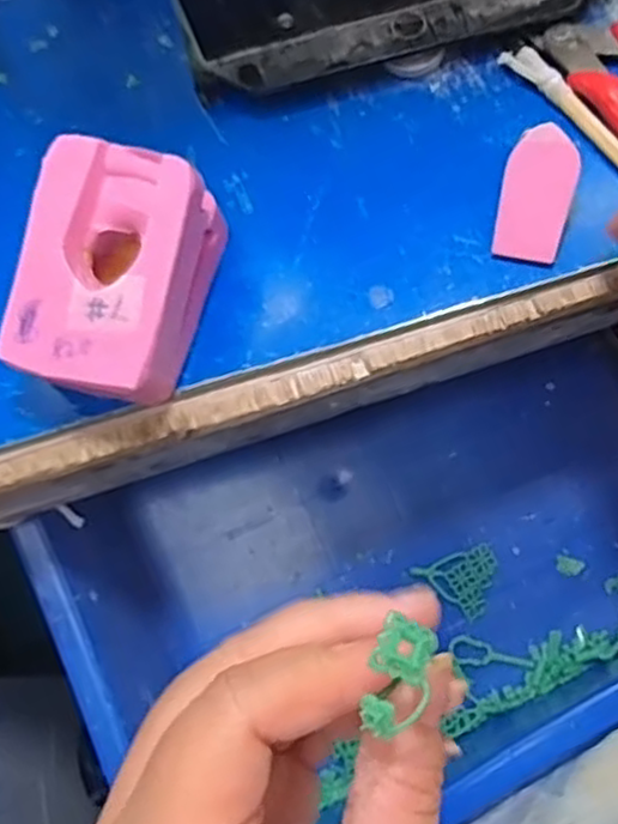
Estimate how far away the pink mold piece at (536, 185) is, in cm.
25.9
